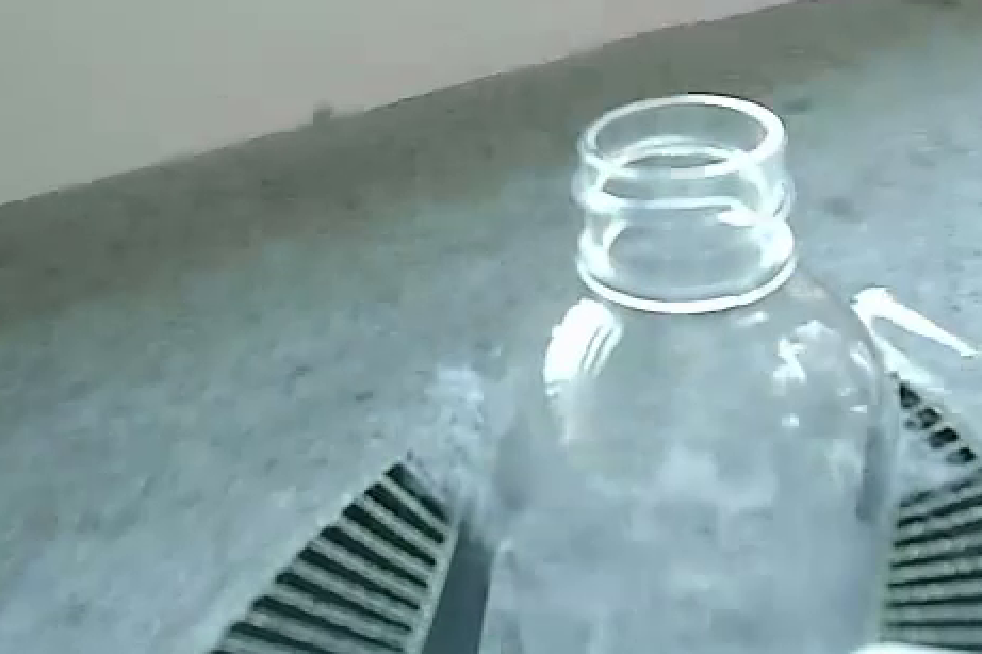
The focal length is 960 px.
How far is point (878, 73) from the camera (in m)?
0.562
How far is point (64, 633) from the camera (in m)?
0.249
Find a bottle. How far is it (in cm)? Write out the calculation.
Position in the image: (699, 454)
Edge pixels: (516, 436), (895, 436)
Apparent span = 895 - 516 = 379 px
Physical span ≈ 4.3 cm
Depth = focal length · physical span / apparent span = 960 · 4.3 / 379 = 10.9 cm
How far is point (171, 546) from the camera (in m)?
0.273
